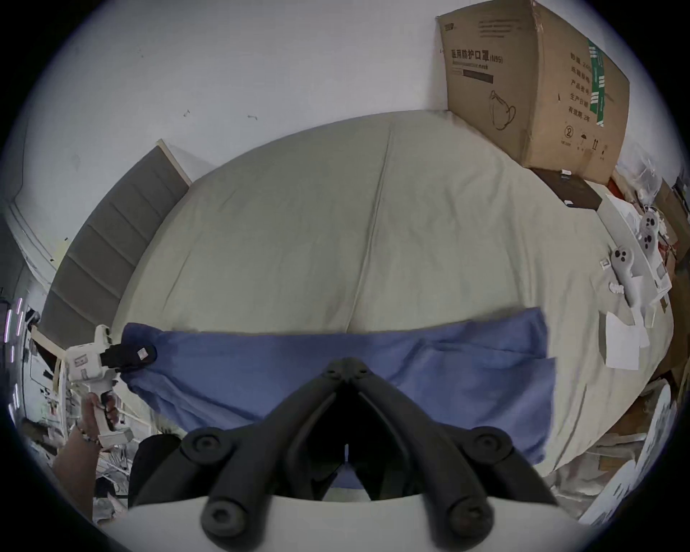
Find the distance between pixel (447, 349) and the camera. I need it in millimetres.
202 millimetres
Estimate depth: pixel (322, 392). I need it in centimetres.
7.7 centimetres
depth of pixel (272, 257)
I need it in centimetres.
34.8 centimetres
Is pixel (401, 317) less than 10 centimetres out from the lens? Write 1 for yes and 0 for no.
0
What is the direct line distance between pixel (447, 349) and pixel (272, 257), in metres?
0.308 metres
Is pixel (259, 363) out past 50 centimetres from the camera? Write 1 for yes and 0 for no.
0
